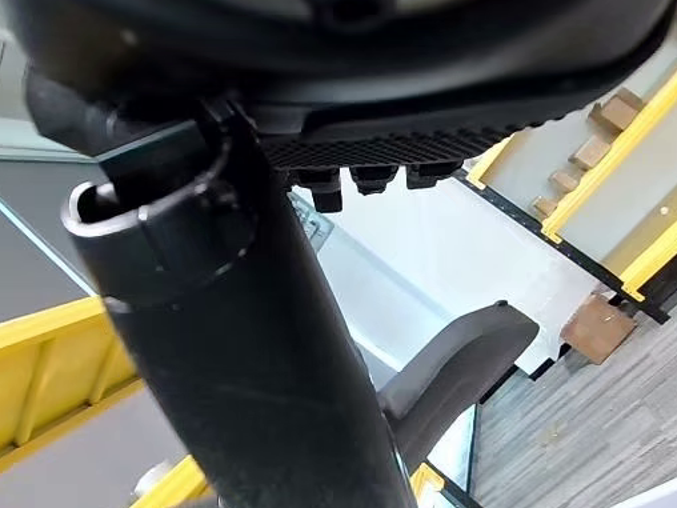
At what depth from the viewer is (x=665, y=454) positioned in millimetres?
1053

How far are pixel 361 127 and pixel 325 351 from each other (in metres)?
0.039

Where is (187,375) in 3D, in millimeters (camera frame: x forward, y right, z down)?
(65, -25, 20)

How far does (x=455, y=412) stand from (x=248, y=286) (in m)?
0.145

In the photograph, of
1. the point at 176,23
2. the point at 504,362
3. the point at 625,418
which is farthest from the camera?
the point at 625,418

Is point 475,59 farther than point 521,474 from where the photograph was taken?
No

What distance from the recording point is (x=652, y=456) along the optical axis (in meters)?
1.088

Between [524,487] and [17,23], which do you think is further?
[524,487]

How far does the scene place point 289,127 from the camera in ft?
0.202

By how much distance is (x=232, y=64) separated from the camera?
1.98 inches

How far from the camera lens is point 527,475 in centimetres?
155.4

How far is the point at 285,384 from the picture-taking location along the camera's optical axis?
2.67 inches

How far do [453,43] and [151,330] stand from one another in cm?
6.0

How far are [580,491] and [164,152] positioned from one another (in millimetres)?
1619

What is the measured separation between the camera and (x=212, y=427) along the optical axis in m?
0.068

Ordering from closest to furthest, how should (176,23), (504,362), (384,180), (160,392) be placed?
1. (176,23)
2. (160,392)
3. (384,180)
4. (504,362)

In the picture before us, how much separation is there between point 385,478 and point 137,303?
0.246 feet

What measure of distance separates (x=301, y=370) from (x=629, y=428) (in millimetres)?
1582

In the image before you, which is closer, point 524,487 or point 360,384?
point 360,384

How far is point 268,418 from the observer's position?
0.069m

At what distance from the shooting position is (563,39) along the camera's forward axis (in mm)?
49

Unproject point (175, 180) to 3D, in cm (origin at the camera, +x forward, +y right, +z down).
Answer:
(5.7, -2.3, -1.1)

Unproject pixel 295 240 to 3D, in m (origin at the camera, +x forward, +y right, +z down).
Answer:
(0.068, -0.007, -0.002)
